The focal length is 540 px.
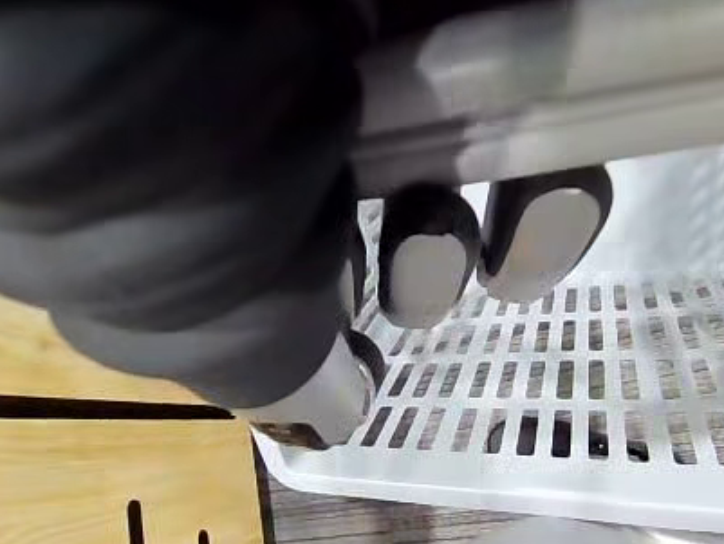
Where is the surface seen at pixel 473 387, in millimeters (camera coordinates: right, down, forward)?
(59, 61, 285)

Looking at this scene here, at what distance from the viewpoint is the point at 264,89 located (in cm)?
5.0

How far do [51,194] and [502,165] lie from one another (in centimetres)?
6.0

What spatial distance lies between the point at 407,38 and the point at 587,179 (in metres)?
0.044

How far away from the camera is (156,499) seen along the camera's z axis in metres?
0.503

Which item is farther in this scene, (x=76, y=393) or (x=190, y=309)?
(x=76, y=393)

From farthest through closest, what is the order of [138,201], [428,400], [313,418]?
[428,400], [313,418], [138,201]

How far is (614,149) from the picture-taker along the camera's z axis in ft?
0.269

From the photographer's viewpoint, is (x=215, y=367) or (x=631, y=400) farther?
(x=631, y=400)

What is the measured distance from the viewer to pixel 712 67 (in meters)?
0.070

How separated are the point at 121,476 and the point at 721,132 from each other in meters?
0.516

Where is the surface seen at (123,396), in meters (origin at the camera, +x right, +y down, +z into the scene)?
(-0.229, 0.119, 0.501)

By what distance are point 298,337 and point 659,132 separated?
0.056m

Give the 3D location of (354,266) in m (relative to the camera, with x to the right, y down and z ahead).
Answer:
(-0.001, -0.001, 0.094)

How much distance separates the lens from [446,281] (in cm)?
10.2

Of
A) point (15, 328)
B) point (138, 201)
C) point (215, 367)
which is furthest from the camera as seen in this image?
point (15, 328)

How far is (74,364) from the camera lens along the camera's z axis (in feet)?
1.498

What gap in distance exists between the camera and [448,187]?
3.55 inches

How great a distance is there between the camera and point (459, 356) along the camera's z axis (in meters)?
0.308

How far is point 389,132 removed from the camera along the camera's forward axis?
0.073 m

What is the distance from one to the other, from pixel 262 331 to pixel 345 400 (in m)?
0.035

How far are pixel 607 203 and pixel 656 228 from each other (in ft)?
0.944
